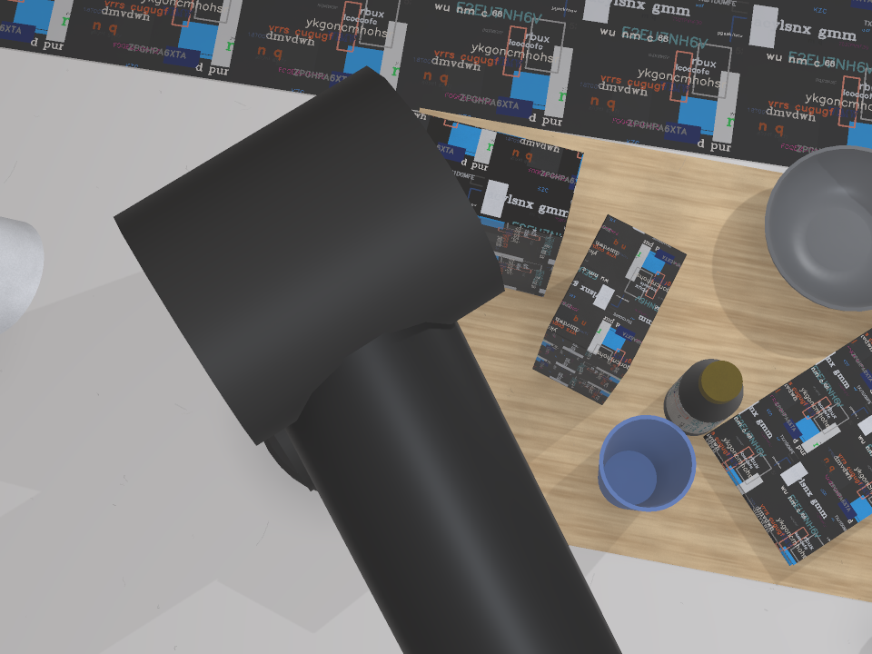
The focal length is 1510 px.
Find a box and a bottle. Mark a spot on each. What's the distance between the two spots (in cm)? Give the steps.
Box: pixel (608, 310), depth: about 106.7 cm
Bottle: pixel (704, 396), depth: about 109.9 cm
Gap in the image plane: about 9.7 cm
Depth gap = 109.9 - 106.7 = 3.2 cm
Straight-line distance = sqrt(gap in the image plane^2 + depth gap^2) = sqrt(9.7^2 + 3.2^2) = 10.2 cm
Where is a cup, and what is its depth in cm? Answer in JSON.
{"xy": [646, 464], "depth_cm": 120.2}
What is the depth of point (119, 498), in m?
1.20
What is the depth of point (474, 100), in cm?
213.1
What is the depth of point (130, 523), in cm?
119.6
